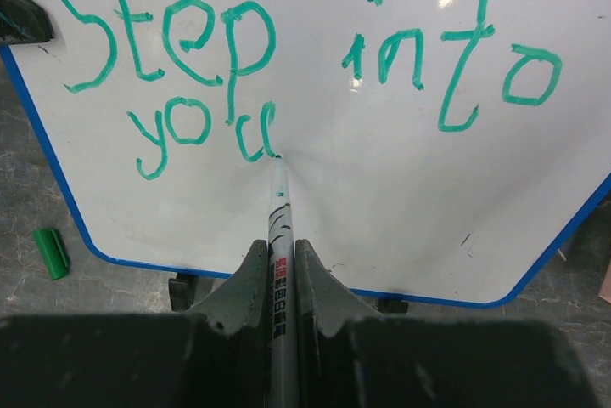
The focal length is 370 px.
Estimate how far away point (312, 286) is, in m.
0.09
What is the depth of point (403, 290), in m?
0.25
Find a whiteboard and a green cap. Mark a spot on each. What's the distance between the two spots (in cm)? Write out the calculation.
Whiteboard: at (447, 112), depth ≈ 16.2 cm
Green cap: at (45, 235), depth ≈ 28.1 cm
Gap across the image ≈ 26.6 cm
Depth gap = 28.1 - 16.2 = 11.9 cm
Total distance = √(gap across the image² + depth gap²) = √(26.6² + 11.9²) = 29.1 cm
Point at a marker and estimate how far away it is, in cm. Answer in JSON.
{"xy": [283, 246], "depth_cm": 12.9}
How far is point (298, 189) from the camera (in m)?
0.20
